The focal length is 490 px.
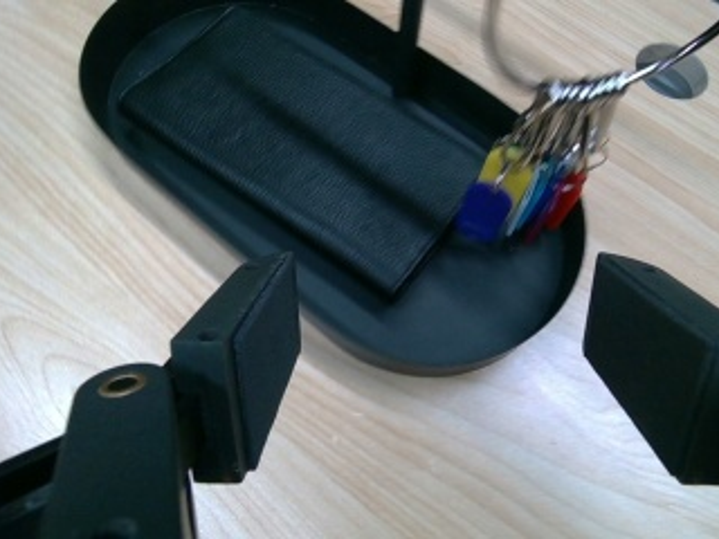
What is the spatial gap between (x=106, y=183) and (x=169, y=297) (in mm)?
80

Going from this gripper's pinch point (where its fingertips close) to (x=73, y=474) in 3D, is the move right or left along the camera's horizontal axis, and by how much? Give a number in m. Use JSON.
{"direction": "left", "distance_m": 0.050}

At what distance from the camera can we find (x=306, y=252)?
25.6 centimetres

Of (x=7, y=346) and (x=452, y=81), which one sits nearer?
(x=7, y=346)

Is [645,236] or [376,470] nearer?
[376,470]

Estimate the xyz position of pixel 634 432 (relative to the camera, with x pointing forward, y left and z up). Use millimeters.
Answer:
(223, -132, -78)

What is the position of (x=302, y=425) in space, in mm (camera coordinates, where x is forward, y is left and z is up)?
(228, 26, -72)

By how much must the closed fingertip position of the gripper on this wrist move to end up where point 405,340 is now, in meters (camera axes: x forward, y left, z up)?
(0.130, -0.004, -0.029)

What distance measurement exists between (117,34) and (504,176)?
0.241 meters

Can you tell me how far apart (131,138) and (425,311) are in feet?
0.627

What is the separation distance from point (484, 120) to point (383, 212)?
0.281ft

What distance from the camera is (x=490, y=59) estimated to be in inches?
12.39

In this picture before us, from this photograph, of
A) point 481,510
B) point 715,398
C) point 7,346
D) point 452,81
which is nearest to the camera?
point 715,398

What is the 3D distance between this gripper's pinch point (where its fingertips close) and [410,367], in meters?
0.120

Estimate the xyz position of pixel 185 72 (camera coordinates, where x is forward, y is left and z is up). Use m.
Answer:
(0.282, 0.096, 0.110)

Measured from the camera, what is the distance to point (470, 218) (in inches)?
9.57

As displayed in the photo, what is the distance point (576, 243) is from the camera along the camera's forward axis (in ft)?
0.801

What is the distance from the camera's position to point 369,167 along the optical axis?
10.35 inches

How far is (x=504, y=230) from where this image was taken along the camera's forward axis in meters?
0.243

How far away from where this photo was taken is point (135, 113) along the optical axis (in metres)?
0.276

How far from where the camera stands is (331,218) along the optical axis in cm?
25.3

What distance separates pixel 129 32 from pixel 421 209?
8.24 inches

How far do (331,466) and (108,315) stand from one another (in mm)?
131

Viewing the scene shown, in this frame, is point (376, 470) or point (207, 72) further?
point (207, 72)

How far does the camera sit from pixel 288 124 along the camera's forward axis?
0.272m

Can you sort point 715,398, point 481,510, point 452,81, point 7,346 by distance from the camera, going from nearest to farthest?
point 715,398 → point 481,510 → point 7,346 → point 452,81

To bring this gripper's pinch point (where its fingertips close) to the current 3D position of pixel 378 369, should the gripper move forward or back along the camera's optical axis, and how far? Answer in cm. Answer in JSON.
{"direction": "forward", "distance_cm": 12.6}
